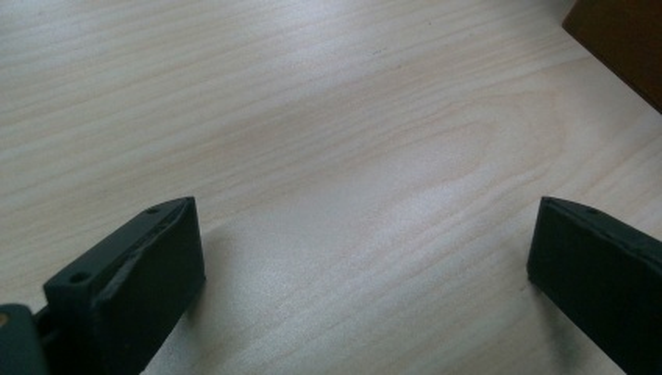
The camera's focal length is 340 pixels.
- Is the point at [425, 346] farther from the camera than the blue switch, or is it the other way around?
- I don't see any blue switch in this image.
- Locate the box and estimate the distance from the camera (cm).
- [617, 39], 12.9cm
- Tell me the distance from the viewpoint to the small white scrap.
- I can't answer that: there isn't a small white scrap in the photo.
